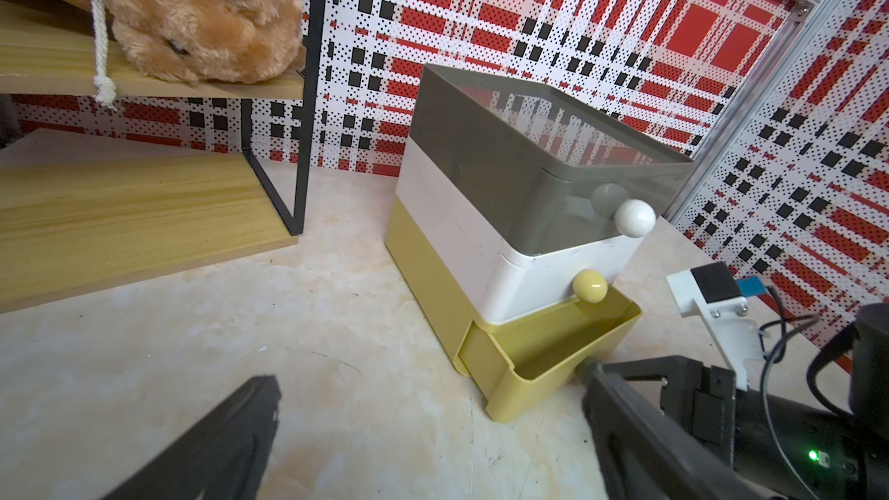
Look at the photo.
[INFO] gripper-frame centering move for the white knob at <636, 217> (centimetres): right by 15.6, down by 3.7
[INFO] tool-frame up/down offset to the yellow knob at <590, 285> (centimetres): down by 10.5
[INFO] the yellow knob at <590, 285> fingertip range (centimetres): 24.2
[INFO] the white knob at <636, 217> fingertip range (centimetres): 22.7
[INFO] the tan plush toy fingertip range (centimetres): 24.3
